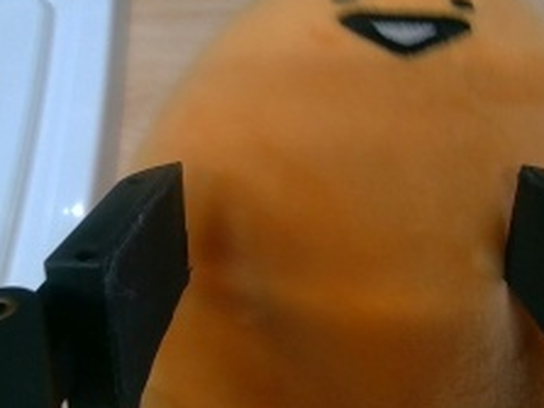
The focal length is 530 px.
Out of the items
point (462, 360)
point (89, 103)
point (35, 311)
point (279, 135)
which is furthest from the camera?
point (89, 103)

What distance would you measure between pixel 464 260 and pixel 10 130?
0.213 meters

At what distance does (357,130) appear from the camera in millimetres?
163

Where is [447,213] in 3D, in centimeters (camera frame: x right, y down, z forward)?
(4.8, 0.3, 14.2)

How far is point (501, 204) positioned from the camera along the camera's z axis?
0.143m

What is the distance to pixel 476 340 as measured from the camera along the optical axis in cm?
12.4

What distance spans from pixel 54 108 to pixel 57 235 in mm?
66

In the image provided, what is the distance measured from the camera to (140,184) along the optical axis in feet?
0.316

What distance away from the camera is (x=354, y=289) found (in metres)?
0.139

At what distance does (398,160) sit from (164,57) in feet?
0.463

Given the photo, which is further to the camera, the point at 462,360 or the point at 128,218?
the point at 462,360

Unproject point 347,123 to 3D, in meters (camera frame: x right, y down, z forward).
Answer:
(0.024, -0.025, 0.164)

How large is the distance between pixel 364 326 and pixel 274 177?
5.3 cm

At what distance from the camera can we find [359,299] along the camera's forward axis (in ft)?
0.449

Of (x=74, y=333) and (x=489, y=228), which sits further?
(x=489, y=228)

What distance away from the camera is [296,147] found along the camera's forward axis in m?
0.164

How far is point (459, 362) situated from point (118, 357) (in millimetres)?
84

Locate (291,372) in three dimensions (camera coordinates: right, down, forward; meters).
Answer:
(0.005, 0.044, 0.141)

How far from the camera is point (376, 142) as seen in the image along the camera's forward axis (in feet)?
0.525

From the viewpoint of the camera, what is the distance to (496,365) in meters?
0.122

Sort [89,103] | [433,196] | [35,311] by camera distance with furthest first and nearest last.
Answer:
[89,103] > [433,196] > [35,311]

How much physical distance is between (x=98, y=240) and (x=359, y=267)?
3.21 inches

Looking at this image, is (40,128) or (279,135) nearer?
(279,135)
